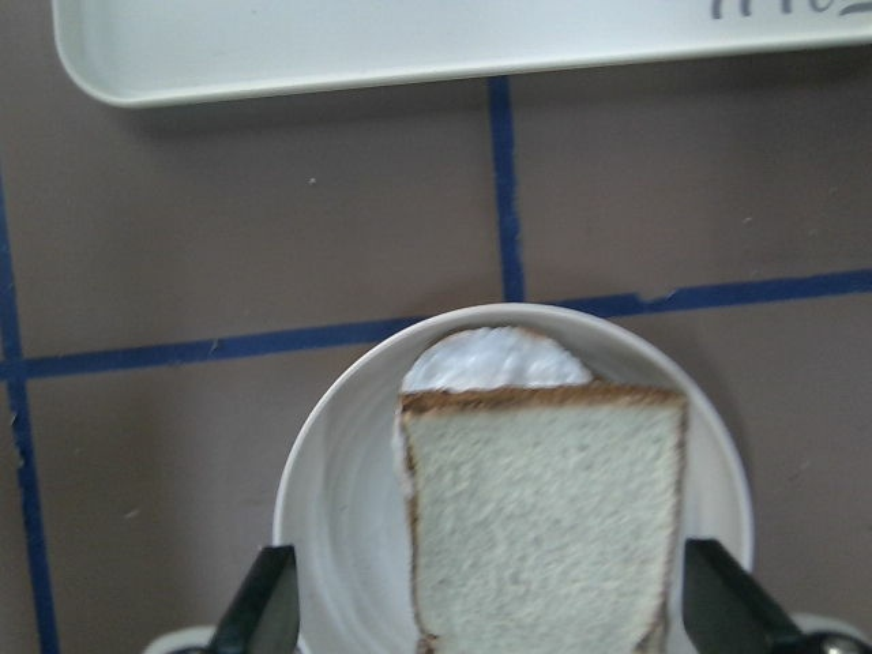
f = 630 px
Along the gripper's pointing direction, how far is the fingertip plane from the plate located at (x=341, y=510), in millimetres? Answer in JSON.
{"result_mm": 123}
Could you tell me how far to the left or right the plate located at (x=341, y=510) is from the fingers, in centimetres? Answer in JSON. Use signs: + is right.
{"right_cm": -5.7}
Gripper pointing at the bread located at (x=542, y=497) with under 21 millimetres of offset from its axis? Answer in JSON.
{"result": false}
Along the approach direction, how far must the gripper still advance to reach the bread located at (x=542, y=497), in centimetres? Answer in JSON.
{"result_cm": 8.1}
